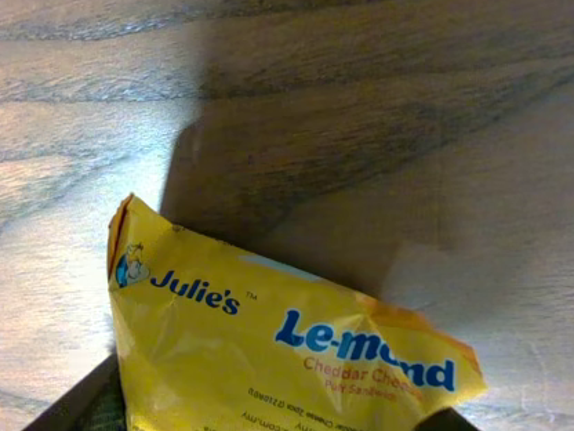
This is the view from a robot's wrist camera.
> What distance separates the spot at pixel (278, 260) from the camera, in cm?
9.2
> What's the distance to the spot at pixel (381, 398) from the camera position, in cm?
7.0
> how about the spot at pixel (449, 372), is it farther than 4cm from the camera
Yes
